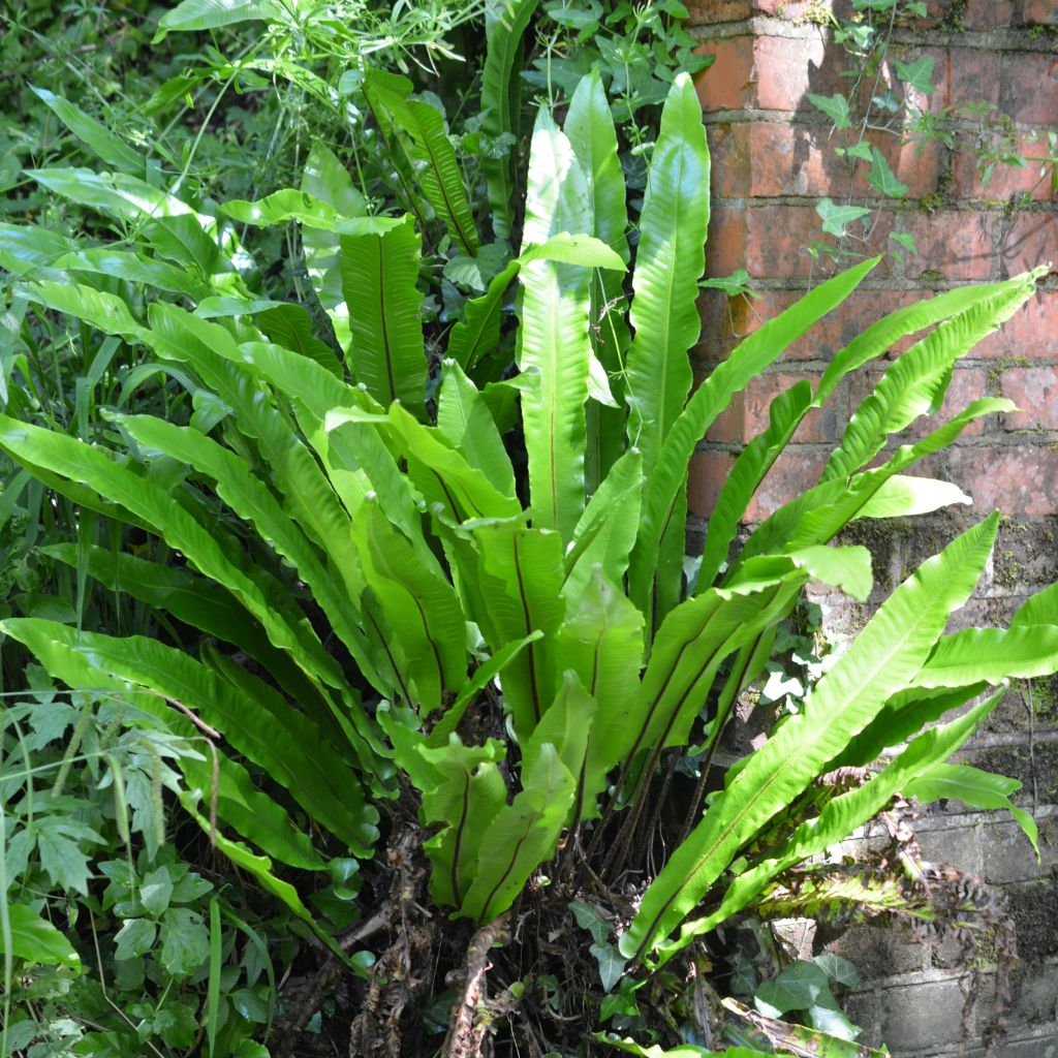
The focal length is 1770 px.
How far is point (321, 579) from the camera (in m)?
1.53
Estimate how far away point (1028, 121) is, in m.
1.74
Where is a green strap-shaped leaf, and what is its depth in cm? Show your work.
Location: (817, 730)
Edge pixels: (623, 953), (998, 518)
Size in pixels = √((998 - 623)² + (953 - 518)²) = 574 px
True size ≈ 47.0 cm
Distance = focal length × true size / size in pixels = 1770 × 47.0 / 574 = 144.9 cm
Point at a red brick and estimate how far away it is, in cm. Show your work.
Location: (808, 161)
Edge pixels: (713, 157), (937, 167)
Size in pixels = √((937 - 713)² + (167 - 157)²) = 224 px
True size ≈ 21.0 cm
Distance = focal length × true size / size in pixels = 1770 × 21.0 / 224 = 165.9 cm
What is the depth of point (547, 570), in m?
1.41
